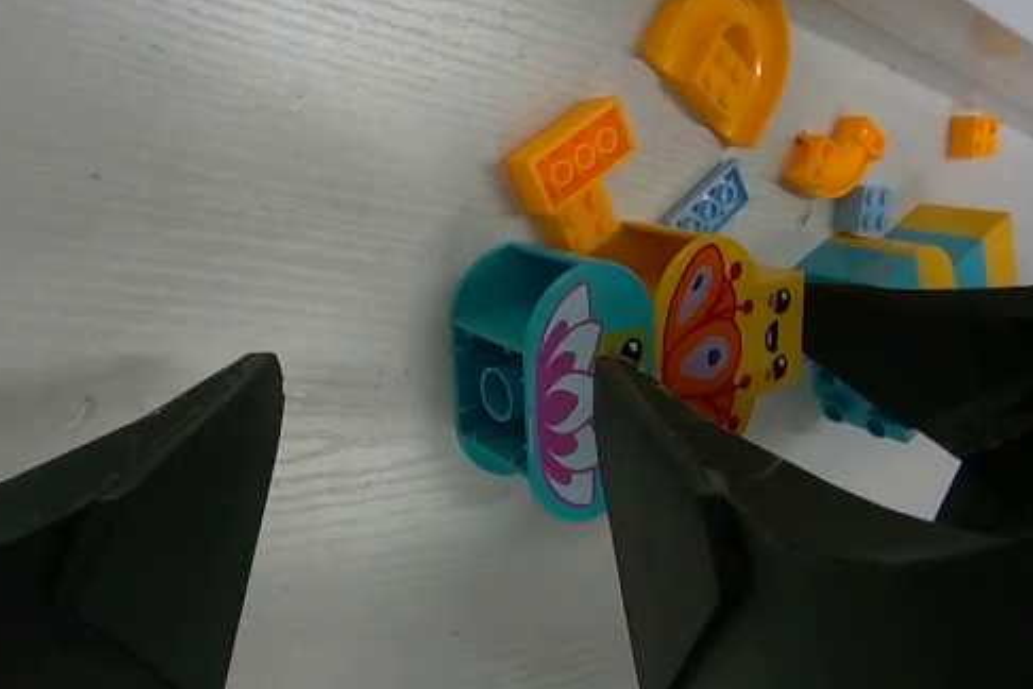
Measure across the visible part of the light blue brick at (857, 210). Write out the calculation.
Actual size: about 1.8 cm
Edges: (836, 210), (889, 210)
Apparent size = 889 - 836 = 53 px
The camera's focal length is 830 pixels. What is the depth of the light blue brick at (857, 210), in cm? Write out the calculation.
Depth = focal length * actual size / apparent size = 830 * 1.8 / 53 = 28.2 cm
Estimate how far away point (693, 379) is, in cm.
20.9
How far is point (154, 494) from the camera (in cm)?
8.9
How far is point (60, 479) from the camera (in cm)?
8.7
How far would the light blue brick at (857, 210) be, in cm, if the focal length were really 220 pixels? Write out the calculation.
Depth = focal length * actual size / apparent size = 220 * 1.8 / 53 = 7.5 cm
